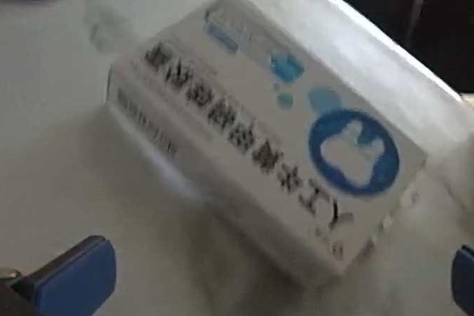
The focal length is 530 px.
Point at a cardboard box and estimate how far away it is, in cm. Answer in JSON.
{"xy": [286, 148], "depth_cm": 22.3}
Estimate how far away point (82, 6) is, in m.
0.27
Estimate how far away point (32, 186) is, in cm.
18.8
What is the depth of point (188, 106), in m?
0.22
